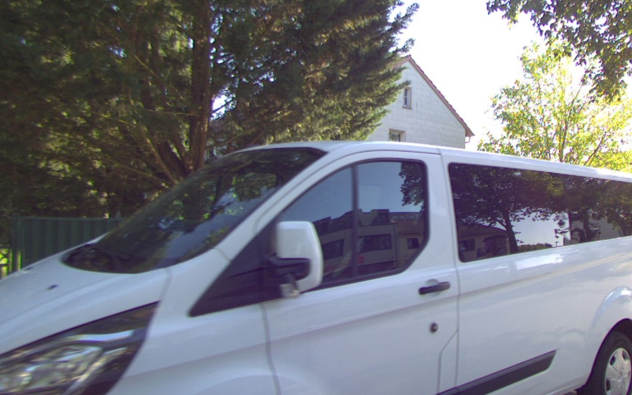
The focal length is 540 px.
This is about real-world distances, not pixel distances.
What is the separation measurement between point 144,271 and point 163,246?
0.18 meters

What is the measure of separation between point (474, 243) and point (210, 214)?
4.68 feet

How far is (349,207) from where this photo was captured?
8.56 ft

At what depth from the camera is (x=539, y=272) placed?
3.35 meters

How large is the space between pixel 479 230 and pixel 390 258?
0.55m

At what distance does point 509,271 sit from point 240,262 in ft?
5.68

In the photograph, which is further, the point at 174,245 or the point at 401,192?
the point at 401,192

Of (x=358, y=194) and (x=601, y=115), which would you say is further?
(x=601, y=115)

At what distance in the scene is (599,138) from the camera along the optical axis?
26.2 metres

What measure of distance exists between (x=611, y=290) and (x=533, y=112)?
22604 mm

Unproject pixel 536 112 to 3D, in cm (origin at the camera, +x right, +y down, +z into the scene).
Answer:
(1075, -399, 2536)

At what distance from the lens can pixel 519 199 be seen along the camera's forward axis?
11.0ft

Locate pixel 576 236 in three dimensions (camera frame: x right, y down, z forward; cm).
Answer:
(189, 26, 369)

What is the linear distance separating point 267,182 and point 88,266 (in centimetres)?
100

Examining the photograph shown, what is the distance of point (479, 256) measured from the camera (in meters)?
3.08

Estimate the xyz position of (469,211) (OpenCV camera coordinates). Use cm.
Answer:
(91, 8, 310)

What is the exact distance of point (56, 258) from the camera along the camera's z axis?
122 inches

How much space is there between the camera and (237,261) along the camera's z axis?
7.55 ft

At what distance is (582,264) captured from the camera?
3671mm

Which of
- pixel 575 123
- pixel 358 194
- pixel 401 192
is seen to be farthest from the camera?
pixel 575 123

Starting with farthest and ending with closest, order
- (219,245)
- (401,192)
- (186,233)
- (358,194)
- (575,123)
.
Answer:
(575,123) → (401,192) → (358,194) → (186,233) → (219,245)

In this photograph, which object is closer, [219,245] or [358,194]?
[219,245]

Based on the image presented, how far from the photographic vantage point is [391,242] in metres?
3.17
